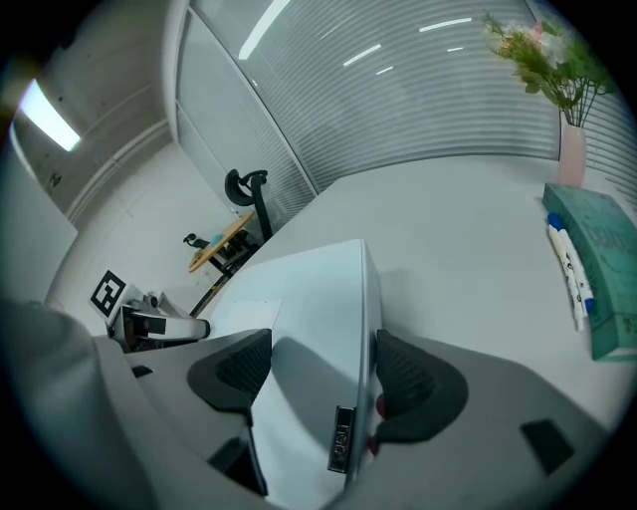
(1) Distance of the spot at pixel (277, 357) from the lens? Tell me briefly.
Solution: The depth of the spot at pixel (277, 357) is 3.6in.
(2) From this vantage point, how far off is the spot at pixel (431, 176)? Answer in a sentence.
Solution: The spot at pixel (431, 176) lies at roughly 12.4in from the camera.
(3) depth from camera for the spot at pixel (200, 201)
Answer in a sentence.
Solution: The z-distance from the camera to the spot at pixel (200, 201) is 85.3in.
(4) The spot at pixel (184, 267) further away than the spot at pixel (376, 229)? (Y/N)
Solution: Y
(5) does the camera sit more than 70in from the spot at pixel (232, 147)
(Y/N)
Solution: N
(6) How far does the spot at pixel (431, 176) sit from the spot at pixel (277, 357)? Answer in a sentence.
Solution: The segment joining the spot at pixel (277, 357) and the spot at pixel (431, 176) has a length of 19.1in.
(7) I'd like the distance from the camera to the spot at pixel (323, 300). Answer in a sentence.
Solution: The spot at pixel (323, 300) appears at a camera distance of 4.2in.
